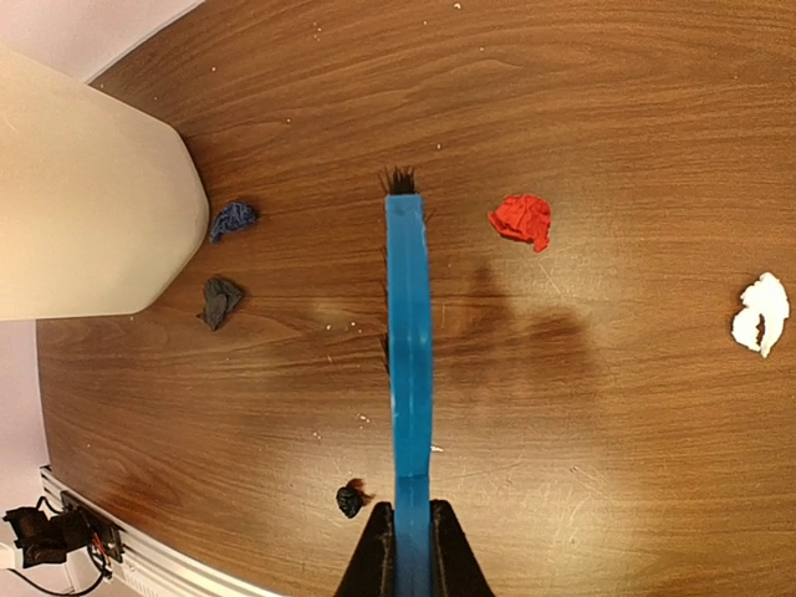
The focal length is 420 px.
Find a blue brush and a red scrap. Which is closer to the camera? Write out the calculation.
Blue brush: pixel (408, 348), depth ≈ 7.6 cm
Red scrap: pixel (521, 219), depth ≈ 25.1 cm
Compare the depths: 7.6 < 25.1
Answer: blue brush
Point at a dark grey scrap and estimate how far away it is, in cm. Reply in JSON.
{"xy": [222, 300], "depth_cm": 35.9}
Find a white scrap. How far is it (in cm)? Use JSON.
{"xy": [760, 314], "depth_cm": 20.8}
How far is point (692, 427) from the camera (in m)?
0.230
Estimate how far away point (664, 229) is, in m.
0.243
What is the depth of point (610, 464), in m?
0.249
